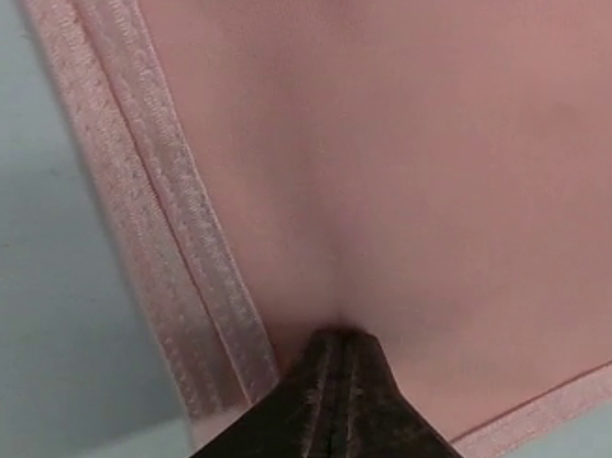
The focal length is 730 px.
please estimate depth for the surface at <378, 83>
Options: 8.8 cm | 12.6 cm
12.6 cm
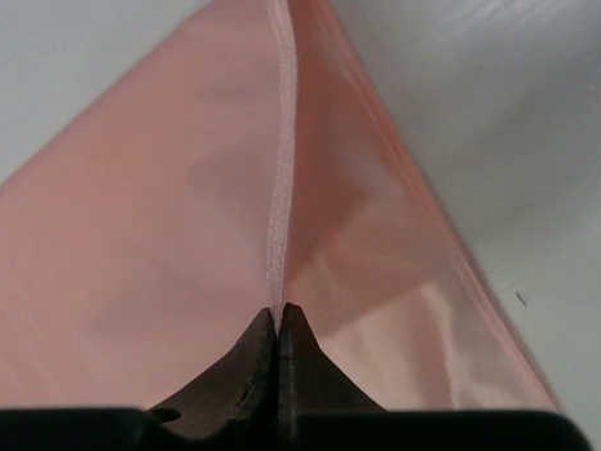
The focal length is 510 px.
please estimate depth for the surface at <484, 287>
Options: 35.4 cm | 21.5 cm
21.5 cm
